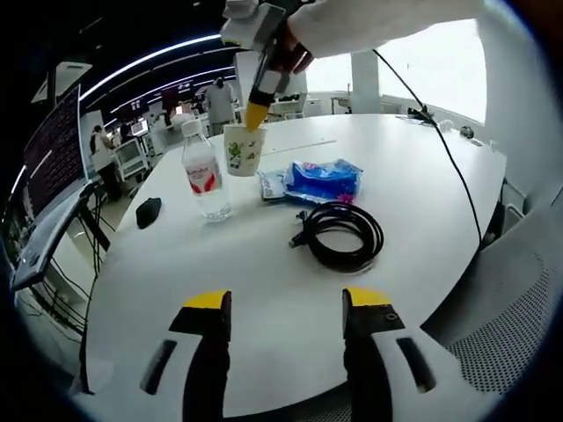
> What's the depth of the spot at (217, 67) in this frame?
Roughly 168.3 inches
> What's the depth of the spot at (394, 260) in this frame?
Roughly 8.2 inches
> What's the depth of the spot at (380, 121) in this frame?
Roughly 38.6 inches
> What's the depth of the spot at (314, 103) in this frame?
Roughly 124.8 inches
